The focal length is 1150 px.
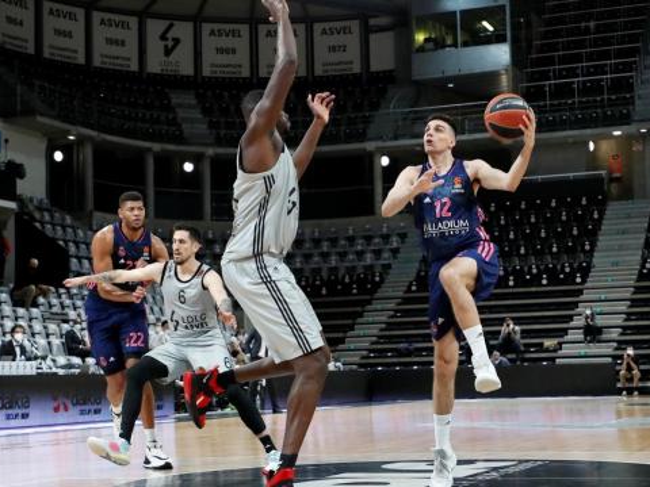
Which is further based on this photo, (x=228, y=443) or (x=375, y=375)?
(x=375, y=375)

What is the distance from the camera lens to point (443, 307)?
6571 millimetres

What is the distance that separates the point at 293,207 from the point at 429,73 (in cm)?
3075

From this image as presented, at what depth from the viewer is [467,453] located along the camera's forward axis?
28.8 ft

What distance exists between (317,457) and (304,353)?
10.4 ft

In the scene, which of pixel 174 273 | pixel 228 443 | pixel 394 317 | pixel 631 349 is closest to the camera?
pixel 174 273

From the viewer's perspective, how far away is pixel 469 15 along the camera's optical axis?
35.8 m

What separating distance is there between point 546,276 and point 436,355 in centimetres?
2462

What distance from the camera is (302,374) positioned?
575 cm

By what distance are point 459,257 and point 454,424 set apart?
7640mm

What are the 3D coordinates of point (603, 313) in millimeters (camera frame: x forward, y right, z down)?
(29309, 7095, 1778)

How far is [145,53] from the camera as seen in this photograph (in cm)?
3711

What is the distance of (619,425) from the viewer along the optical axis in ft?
40.2

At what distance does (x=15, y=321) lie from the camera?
2174 centimetres

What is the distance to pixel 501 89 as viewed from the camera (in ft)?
120

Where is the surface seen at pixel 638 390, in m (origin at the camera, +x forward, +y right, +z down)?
(25.75, 7.03, 3.29)

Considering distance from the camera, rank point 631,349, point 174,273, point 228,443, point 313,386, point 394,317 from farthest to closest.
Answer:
point 394,317, point 631,349, point 228,443, point 174,273, point 313,386

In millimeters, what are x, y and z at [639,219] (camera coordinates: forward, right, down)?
(32464, 8897, -670)

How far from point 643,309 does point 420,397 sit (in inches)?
261

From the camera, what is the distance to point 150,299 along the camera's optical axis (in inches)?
1082

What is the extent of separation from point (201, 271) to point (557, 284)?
23.7 meters

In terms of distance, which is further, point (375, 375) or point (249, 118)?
point (375, 375)

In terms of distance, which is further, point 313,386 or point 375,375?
point 375,375
